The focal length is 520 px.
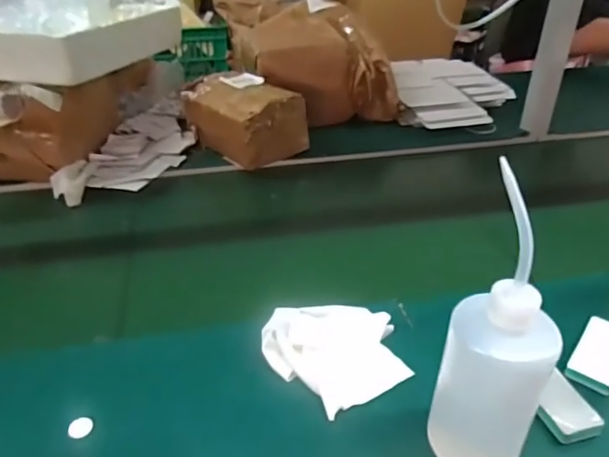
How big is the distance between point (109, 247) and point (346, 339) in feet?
1.395

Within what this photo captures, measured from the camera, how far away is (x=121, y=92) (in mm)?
1038

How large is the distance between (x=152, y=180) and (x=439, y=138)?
558mm

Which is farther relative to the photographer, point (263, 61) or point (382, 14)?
point (382, 14)

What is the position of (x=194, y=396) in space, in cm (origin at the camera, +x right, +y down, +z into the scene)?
(-10.1, 15.4, 47.3)

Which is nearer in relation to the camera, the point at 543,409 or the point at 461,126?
the point at 543,409

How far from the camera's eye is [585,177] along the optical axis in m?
1.451

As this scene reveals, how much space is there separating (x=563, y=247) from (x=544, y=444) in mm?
324

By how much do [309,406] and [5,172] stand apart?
659 mm

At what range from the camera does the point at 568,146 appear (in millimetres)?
1416

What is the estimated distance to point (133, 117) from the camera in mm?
1037

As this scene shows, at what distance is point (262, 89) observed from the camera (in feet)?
2.965

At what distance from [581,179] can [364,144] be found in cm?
77.0

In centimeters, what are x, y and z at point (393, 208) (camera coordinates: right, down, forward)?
(18.0, -4.0, 104.7)

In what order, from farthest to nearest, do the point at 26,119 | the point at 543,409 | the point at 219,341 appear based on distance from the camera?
1. the point at 26,119
2. the point at 219,341
3. the point at 543,409

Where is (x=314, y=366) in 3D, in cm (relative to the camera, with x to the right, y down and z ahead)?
(0.9, 13.6, 51.1)

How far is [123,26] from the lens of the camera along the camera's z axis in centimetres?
88.7

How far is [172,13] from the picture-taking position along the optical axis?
1.008 m

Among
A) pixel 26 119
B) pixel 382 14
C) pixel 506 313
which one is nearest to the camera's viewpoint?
pixel 506 313

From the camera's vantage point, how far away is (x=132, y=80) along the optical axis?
107.2cm

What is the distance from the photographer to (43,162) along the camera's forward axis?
81.1 cm

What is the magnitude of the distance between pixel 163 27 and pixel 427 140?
0.561 metres

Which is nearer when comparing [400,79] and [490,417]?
[490,417]
